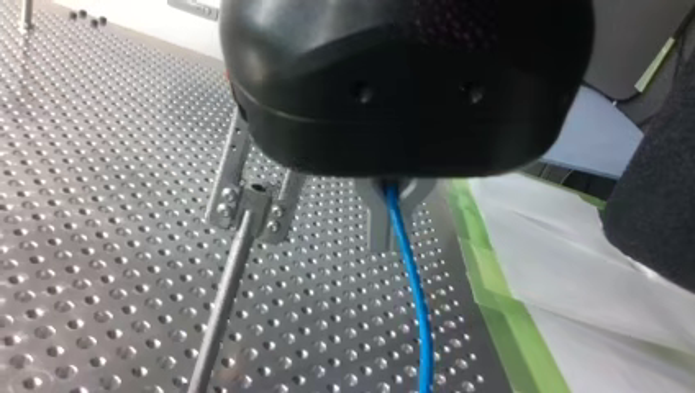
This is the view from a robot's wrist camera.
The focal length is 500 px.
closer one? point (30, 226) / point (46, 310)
For point (30, 226) versus point (46, 310), closer to the camera is point (46, 310).

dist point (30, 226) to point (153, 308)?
Going straight from point (30, 226) to point (153, 308) covers 10.0 cm.

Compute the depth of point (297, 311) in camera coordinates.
The camera is separated from point (297, 311) by 32.6 cm.

